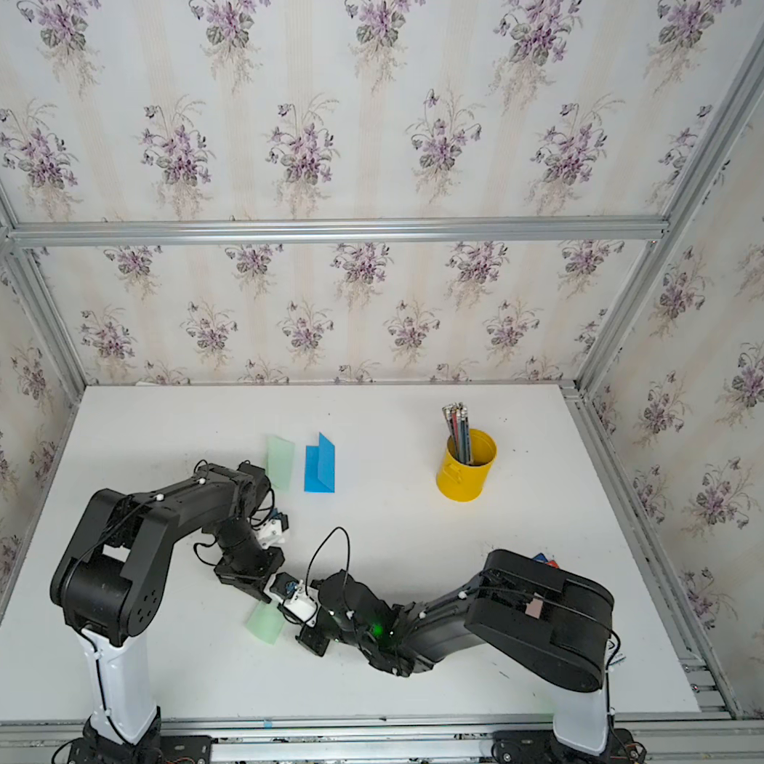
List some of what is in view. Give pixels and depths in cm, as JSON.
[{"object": "blue square paper", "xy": [319, 468], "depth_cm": 103.2}, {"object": "yellow metal pencil bucket", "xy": [456, 480], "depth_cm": 97.0}]
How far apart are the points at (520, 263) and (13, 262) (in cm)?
97.0
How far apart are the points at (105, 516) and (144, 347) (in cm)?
73.8
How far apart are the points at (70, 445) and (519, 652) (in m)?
0.960
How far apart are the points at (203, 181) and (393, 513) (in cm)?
69.7
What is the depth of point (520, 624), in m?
0.501
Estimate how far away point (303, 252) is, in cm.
103.8
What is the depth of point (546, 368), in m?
1.264
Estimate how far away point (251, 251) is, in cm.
103.8
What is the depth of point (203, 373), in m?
1.239
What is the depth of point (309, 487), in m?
1.058
